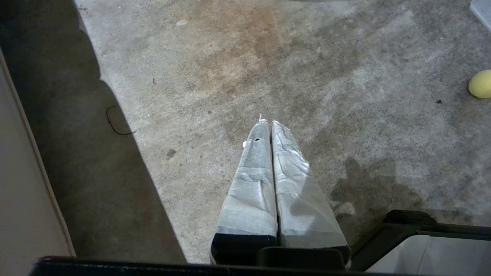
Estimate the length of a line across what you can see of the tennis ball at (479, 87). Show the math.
Actual size ≈ 5.9 cm
Edge pixels: (479, 72), (479, 97)
Size in the image = 97 - 72 = 25 px
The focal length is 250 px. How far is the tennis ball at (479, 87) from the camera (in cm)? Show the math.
Distance from the camera = focal length · actual size / size in the image = 250 · 5.9 / 25 = 59.0 cm
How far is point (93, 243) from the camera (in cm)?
60.0
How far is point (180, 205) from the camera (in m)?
0.606
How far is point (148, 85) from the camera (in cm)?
64.1
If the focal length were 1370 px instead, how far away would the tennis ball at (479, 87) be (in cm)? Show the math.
Distance from the camera = focal length · actual size / size in the image = 1370 · 5.9 / 25 = 323.3 cm
